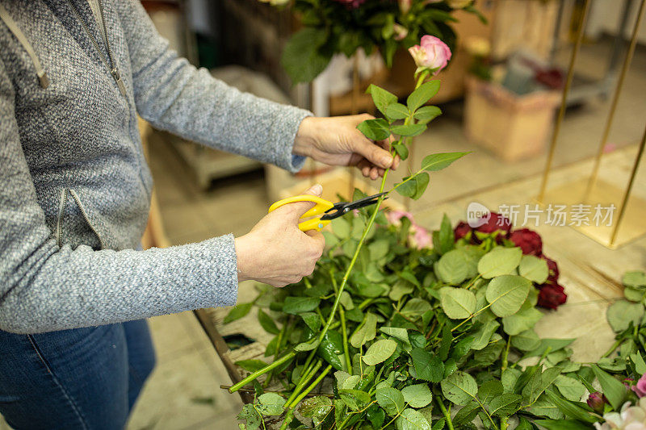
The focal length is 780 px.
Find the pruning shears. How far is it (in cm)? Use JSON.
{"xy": [325, 209], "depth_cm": 108.9}
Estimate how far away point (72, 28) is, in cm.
99.9
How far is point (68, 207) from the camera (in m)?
1.02
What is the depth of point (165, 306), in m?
0.94
